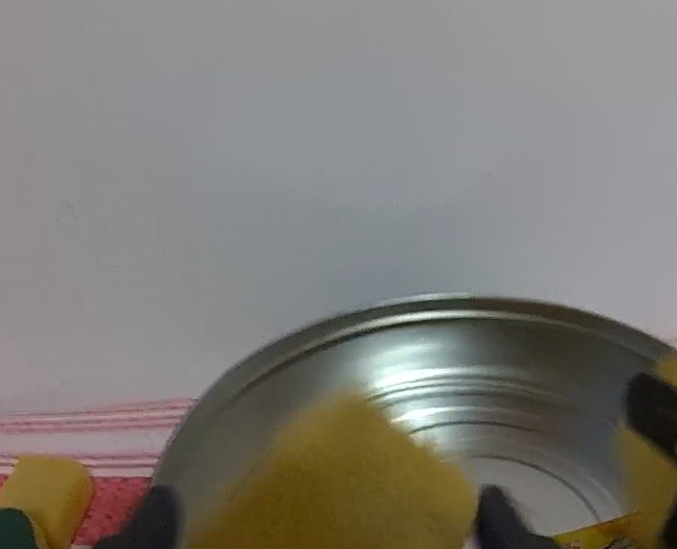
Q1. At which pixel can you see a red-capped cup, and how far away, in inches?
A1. I don't see the red-capped cup anywhere in the frame.

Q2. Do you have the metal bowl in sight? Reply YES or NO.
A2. YES

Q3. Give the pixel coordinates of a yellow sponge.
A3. (53, 492)

